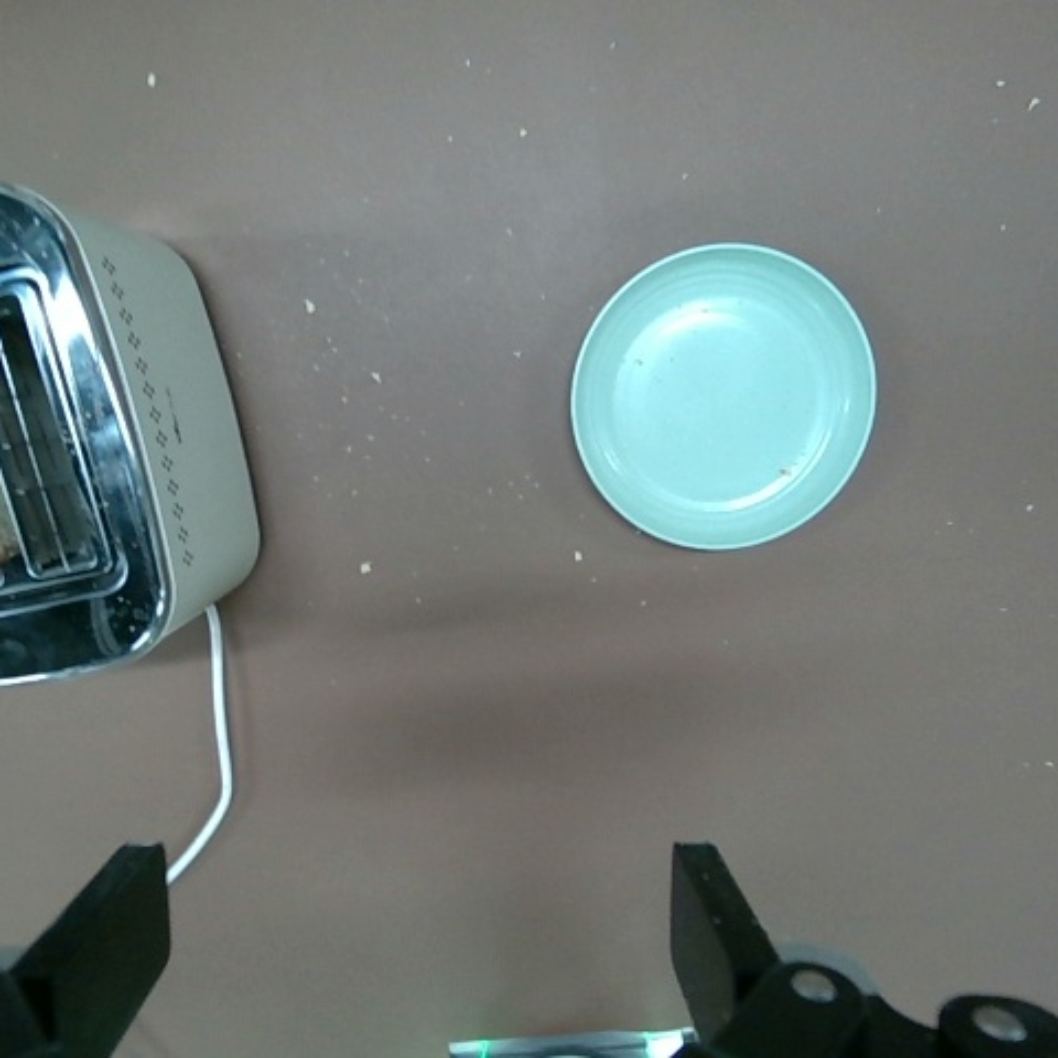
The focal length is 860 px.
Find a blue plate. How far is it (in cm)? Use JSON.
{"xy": [726, 369], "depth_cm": 56.8}
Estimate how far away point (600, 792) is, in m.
0.634
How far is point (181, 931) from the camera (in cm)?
67.2
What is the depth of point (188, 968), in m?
0.678
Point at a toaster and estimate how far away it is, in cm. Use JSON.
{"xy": [65, 331], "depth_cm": 41.1}
